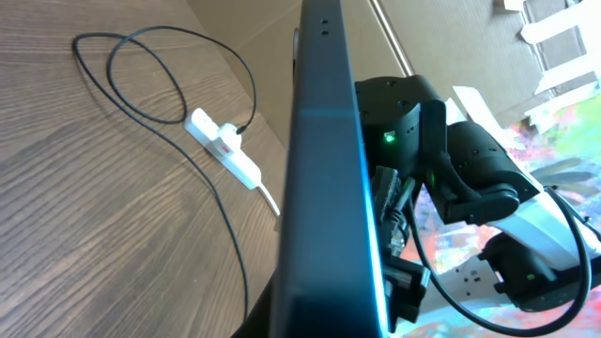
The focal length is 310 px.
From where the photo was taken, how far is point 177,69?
25.49 inches

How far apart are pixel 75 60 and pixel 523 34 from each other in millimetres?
981

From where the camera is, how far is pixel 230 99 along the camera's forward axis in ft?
2.659

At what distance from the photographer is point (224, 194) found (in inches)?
23.17

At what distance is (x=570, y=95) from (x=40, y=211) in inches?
45.57

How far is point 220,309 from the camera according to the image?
0.449 meters

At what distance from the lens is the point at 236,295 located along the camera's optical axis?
1.606ft

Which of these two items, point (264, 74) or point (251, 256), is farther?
point (264, 74)

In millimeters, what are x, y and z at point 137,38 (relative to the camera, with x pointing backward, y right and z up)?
(-578, -313, 251)

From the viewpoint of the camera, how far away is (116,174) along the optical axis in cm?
40.0

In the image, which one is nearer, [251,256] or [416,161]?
[416,161]

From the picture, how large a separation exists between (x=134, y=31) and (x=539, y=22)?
0.948m

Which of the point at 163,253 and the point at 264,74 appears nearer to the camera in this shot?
the point at 163,253

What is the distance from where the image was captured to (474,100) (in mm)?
861

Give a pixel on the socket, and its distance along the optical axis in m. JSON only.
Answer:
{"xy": [225, 145], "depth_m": 0.592}

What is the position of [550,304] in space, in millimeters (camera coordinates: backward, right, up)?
(-371, 306, -166)

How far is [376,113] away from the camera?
0.672ft

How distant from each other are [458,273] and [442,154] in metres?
0.286

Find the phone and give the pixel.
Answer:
(328, 188)
